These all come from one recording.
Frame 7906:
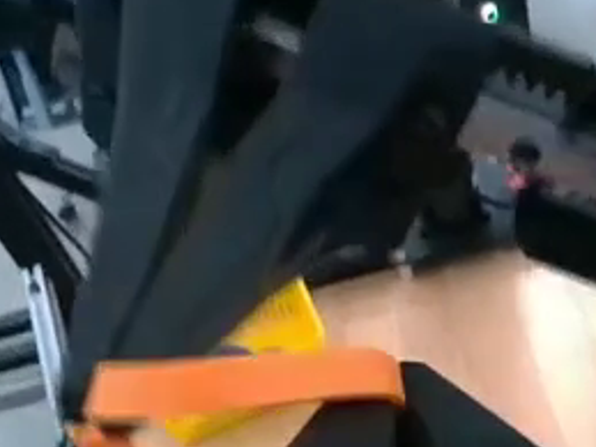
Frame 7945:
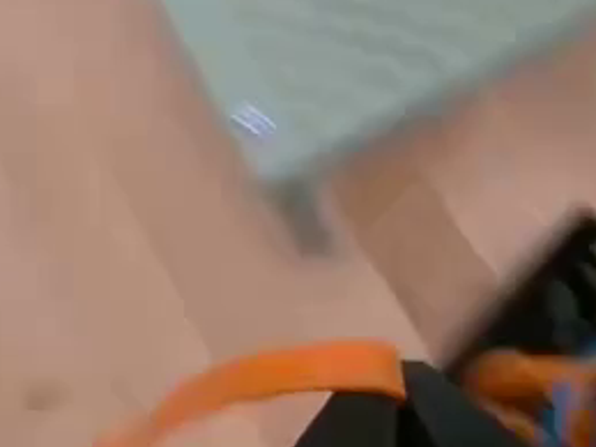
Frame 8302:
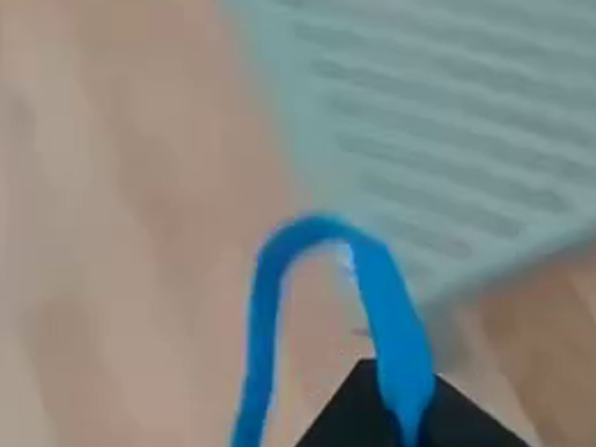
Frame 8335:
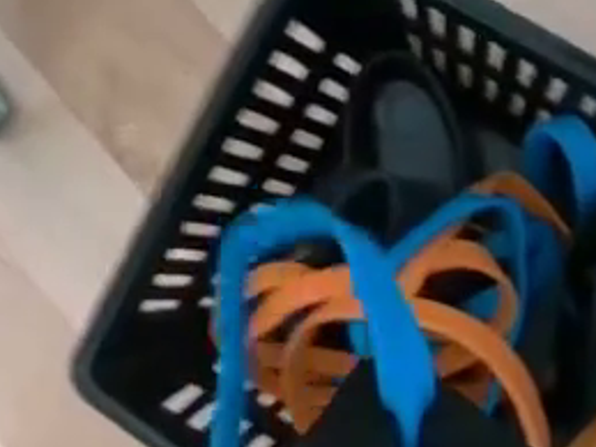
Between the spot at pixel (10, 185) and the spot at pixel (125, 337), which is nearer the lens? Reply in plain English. It looks like the spot at pixel (125, 337) is nearer.
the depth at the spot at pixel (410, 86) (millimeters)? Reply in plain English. Around 189 mm.
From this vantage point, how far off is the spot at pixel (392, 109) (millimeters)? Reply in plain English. Roughly 191 mm from the viewpoint.
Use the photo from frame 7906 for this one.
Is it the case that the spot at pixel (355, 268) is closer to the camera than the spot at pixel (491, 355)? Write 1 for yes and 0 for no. 0
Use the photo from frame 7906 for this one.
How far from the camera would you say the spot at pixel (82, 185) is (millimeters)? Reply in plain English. Somewhere near 627 mm.
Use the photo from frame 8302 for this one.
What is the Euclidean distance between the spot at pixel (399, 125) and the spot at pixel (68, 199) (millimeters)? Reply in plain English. Close to 264 mm.
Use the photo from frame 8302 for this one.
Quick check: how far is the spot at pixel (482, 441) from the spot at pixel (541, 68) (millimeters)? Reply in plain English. It comes to 182 mm.
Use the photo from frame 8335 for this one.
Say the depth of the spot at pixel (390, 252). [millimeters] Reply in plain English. Close to 151 mm.
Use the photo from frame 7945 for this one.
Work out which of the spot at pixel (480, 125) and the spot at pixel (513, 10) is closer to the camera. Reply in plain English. The spot at pixel (513, 10) is nearer.
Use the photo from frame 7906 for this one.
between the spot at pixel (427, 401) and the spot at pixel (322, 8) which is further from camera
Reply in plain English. That would be the spot at pixel (322, 8).
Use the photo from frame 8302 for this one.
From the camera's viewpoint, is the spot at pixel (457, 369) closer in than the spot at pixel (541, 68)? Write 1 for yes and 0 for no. 0
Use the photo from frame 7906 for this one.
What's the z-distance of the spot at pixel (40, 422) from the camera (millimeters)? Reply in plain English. Around 1940 mm.
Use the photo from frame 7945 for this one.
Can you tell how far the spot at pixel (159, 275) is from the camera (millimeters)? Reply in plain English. Close to 384 mm.
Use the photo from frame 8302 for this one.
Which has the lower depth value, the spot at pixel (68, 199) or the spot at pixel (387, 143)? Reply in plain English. The spot at pixel (387, 143), I think.
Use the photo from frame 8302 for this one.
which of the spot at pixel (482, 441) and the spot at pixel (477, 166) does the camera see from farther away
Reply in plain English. Farther: the spot at pixel (477, 166)
